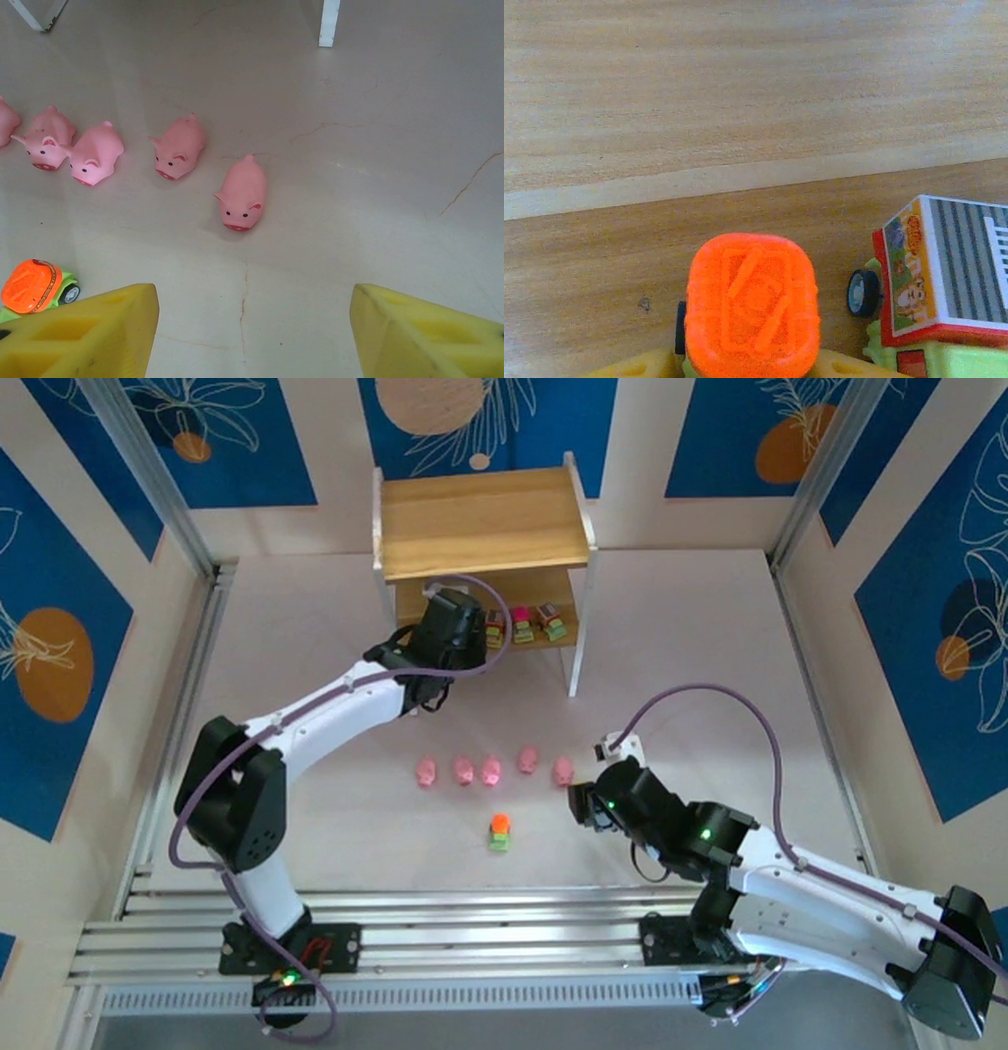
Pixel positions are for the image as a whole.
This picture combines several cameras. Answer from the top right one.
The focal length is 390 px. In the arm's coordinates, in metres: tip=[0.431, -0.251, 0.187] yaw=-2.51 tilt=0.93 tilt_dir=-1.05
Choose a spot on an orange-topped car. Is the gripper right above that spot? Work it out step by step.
Orange-topped car: pixel (751, 310)
Going straight down, the gripper lands at: (738, 367)
Error right in the image ~ -0.002 m
Error up in the image ~ 0.005 m
Image right, in the arm's axes = (cos(yaw), sin(yaw)) = (cos(-2.51), sin(-2.51)) = (-0.807, -0.590)
Image up, in the arm's axes = (-sin(yaw), cos(yaw)) = (0.590, -0.807)
Move = error right * image right + error up * image up = -0.002 * (-0.807, -0.590) + 0.005 * (0.590, -0.807) = (0.005, -0.003) m
New position = tip + move = (0.431, -0.251) + (0.005, -0.003) = (0.436, -0.254) m
Distance to move = sqrt(0.005**2 + (-0.003)**2) = 0.006 m
Lined up (within 0.02 m)? 0.006 < 0.02, so yes
